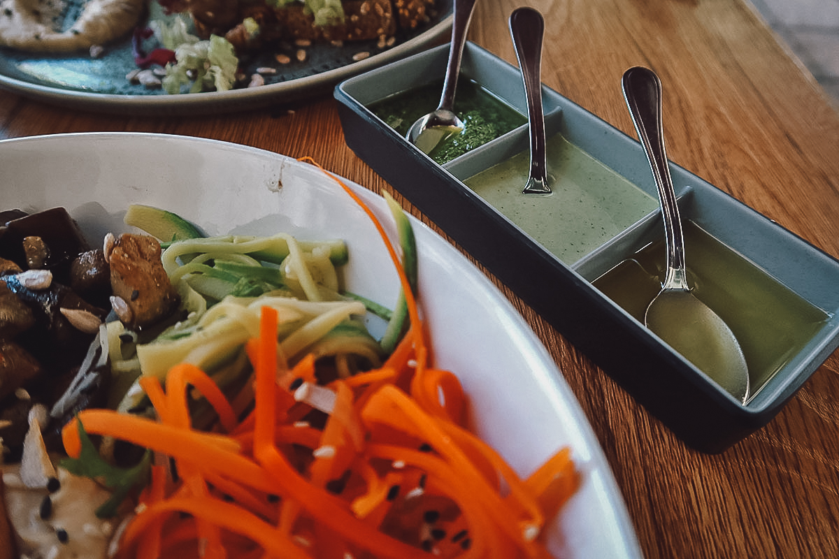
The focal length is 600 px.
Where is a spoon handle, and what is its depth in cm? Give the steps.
Pixel: (658, 162)
Endpoints: (637, 66), (683, 287)
Size in the image = √((683 − 637)² + (287 − 66)²) = 226 px
Actual size ≈ 8.2 cm
Depth = focal length × actual size / size in the image = 600 × 8.2 / 226 = 21.8 cm
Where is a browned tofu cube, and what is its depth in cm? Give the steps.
Pixel: (141, 280)
Endpoints: (127, 234), (154, 323)
Size in the image = √((154 − 127)² + (323 − 234)²) = 93 px
Actual size ≈ 2.6 cm
Depth = focal length × actual size / size in the image = 600 × 2.6 / 93 = 16.8 cm
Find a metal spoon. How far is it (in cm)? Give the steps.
Pixel: (675, 291)
Endpoints: (630, 70), (741, 402)
Size in the image = √((741 − 630)² + (402 − 70)²) = 350 px
Actual size ≈ 11.0 cm
Depth = focal length × actual size / size in the image = 600 × 11.0 / 350 = 18.9 cm
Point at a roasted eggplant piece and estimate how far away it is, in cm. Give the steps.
Pixel: (91, 277)
Endpoints: (85, 251), (98, 306)
Size in the image = √((98 − 85)² + (306 − 251)²) = 57 px
Actual size ≈ 1.7 cm
Depth = focal length × actual size / size in the image = 600 × 1.7 / 57 = 17.9 cm
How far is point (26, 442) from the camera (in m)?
0.144
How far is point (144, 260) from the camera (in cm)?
17.2
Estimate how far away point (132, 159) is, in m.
0.194
